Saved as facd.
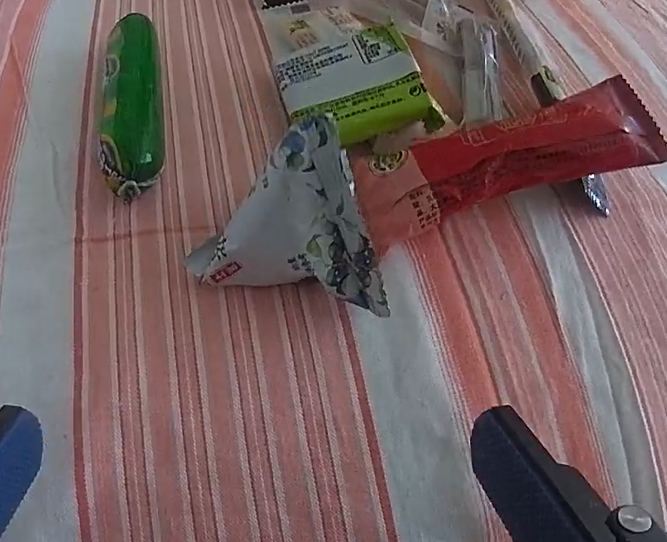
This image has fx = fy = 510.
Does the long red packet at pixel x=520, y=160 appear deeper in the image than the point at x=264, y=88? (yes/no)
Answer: no
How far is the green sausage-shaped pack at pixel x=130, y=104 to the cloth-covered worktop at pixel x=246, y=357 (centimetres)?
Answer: 9.5 cm
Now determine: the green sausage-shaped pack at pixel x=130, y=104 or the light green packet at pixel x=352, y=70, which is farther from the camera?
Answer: the light green packet
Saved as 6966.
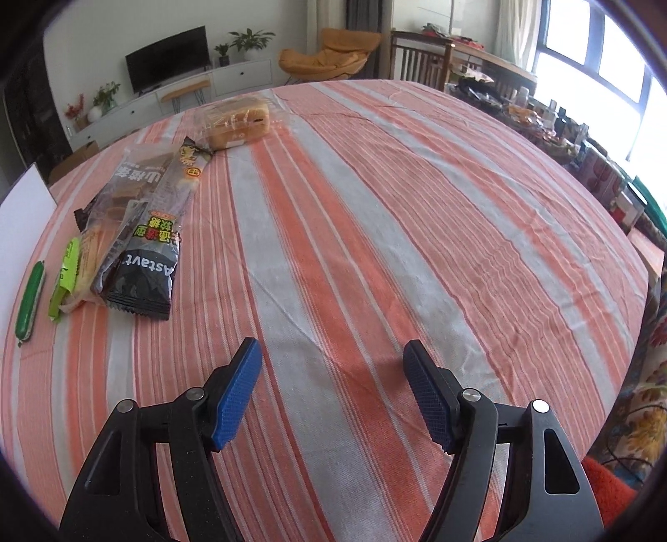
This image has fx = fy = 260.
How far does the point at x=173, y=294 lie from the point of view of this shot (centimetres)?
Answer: 14.3 cm
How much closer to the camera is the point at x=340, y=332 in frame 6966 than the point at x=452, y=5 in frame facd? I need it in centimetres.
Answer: 12.5 cm
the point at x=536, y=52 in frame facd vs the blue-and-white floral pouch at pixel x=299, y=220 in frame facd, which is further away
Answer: the point at x=536, y=52 in frame facd
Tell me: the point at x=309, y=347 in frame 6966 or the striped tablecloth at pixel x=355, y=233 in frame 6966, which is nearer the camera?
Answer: the point at x=309, y=347 in frame 6966
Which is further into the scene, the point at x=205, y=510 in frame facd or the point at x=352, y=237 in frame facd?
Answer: the point at x=352, y=237 in frame facd
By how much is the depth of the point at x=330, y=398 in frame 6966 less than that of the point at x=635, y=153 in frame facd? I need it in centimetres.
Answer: 5.6 cm
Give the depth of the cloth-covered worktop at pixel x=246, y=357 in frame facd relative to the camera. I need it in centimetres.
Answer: 14.7 cm
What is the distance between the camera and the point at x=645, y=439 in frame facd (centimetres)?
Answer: 15.8 cm
